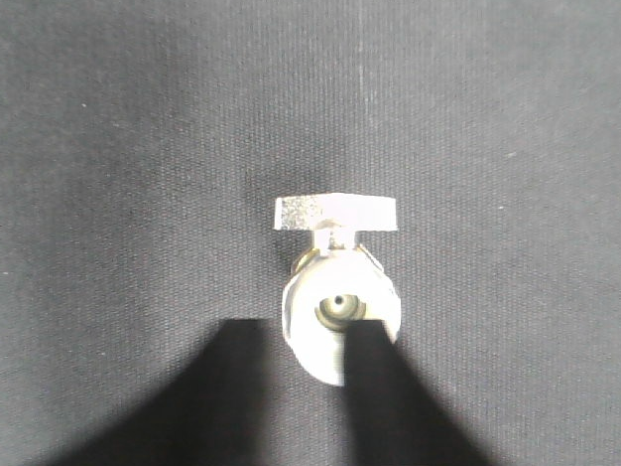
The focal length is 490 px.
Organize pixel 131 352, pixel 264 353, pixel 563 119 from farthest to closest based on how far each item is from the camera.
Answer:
pixel 131 352 → pixel 563 119 → pixel 264 353

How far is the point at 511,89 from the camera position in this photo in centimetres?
21.9

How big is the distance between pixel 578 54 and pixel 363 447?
0.685ft

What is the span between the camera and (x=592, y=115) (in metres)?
0.218

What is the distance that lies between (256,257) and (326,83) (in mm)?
89

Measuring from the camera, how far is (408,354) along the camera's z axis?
8.60 inches

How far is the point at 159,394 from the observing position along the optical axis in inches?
3.21

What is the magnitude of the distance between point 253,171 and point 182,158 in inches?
1.37

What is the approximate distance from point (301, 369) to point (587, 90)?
0.570 feet

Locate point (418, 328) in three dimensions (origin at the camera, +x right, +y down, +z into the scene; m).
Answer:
(0.049, 0.043, 0.226)

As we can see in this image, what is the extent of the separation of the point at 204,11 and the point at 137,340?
0.531 feet

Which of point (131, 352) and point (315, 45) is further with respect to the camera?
point (131, 352)

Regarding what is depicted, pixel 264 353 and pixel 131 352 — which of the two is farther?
pixel 131 352

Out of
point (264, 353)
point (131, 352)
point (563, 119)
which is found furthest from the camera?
point (131, 352)

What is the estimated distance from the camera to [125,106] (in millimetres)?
229

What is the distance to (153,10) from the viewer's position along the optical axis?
8.76 inches

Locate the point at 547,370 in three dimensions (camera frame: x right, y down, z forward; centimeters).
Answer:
(10.4, 6.0, 22.3)

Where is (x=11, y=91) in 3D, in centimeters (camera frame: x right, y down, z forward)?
(-14.4, -6.8, 23.1)

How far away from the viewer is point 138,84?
0.746 feet

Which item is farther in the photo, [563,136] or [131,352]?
[131,352]

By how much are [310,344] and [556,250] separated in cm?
14.8

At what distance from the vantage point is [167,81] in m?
0.227

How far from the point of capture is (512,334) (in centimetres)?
22.6
